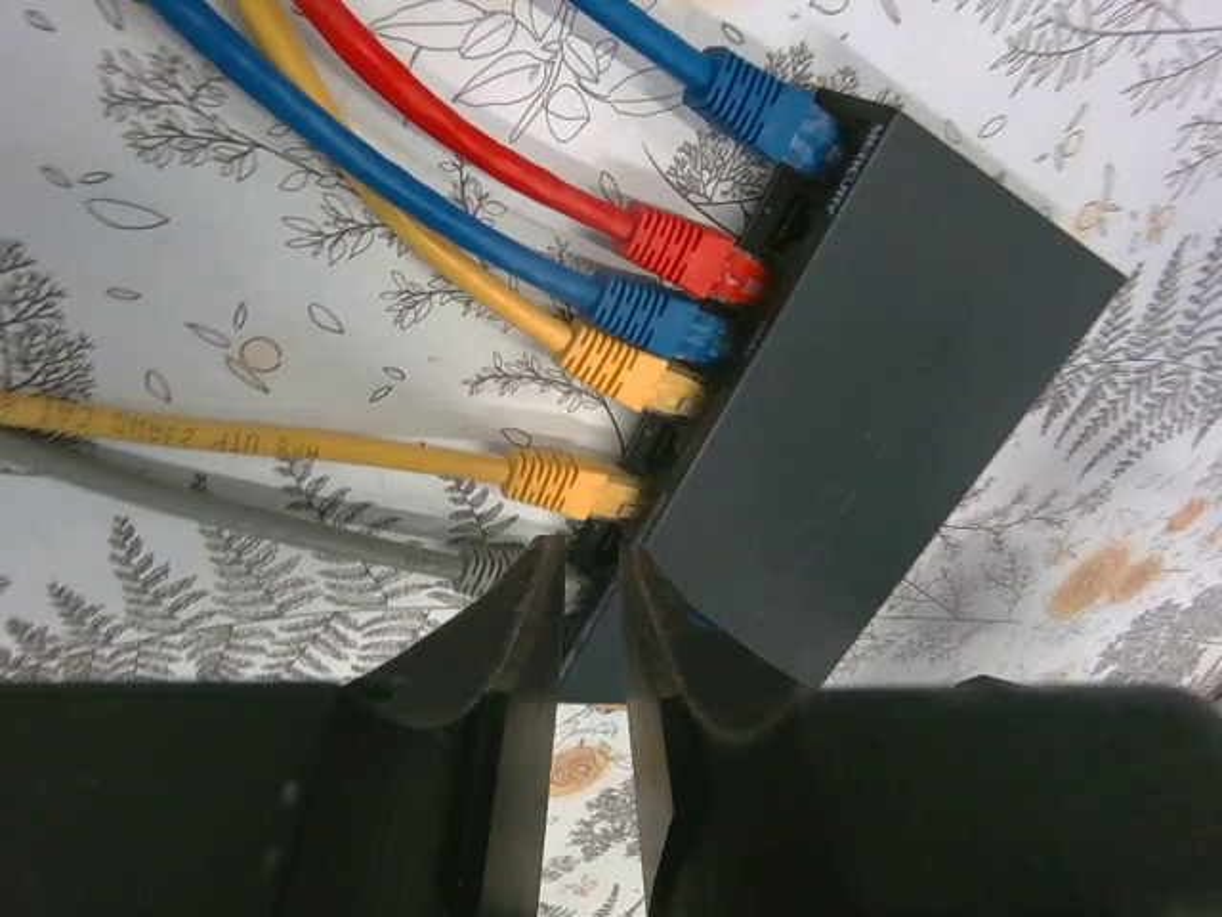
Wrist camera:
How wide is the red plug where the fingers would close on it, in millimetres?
13
